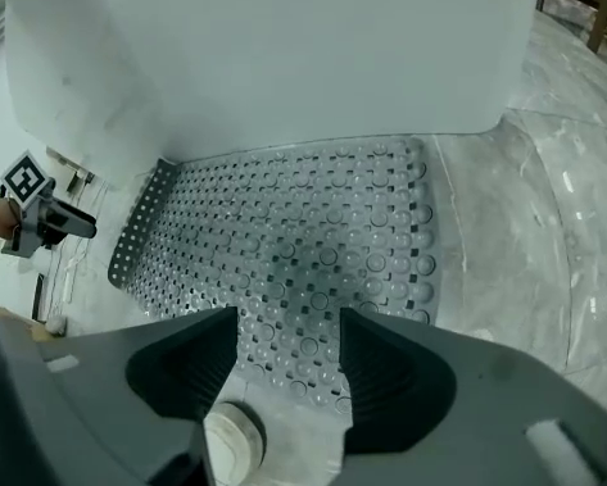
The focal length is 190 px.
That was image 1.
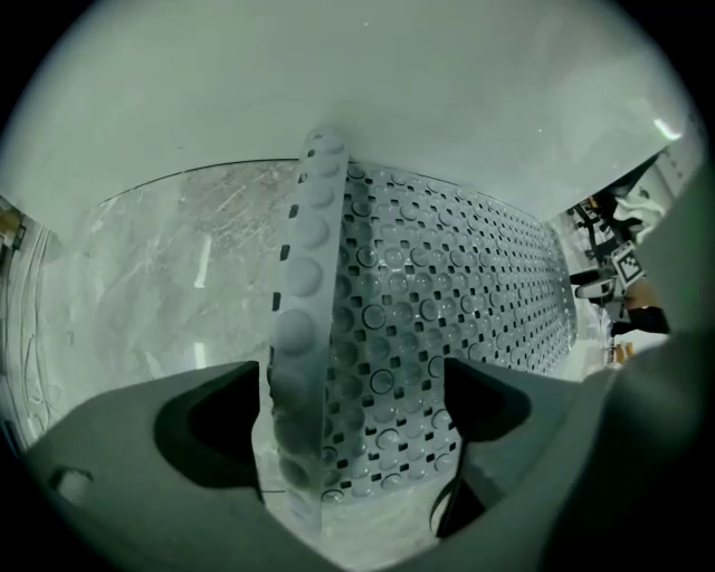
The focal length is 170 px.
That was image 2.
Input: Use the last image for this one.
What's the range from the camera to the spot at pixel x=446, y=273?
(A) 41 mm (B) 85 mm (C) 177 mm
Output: (C) 177 mm
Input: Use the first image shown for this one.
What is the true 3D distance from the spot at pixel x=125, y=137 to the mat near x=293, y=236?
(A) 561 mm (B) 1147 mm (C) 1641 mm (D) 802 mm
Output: (A) 561 mm
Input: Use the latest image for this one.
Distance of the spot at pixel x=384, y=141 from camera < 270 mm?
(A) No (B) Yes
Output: (B) Yes
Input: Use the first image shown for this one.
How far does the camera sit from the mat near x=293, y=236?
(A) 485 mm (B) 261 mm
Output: (B) 261 mm
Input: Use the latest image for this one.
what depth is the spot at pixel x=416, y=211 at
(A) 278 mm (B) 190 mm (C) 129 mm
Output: (B) 190 mm
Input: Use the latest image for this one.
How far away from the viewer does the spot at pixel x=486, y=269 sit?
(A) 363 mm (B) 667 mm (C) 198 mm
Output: (C) 198 mm
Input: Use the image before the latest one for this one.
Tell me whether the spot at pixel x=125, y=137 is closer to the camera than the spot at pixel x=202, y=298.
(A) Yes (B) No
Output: (B) No
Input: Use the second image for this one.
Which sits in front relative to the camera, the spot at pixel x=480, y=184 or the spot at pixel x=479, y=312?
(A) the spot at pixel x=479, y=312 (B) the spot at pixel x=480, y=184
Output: (A) the spot at pixel x=479, y=312
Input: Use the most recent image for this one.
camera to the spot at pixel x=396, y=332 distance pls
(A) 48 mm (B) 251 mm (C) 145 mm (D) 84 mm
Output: (C) 145 mm
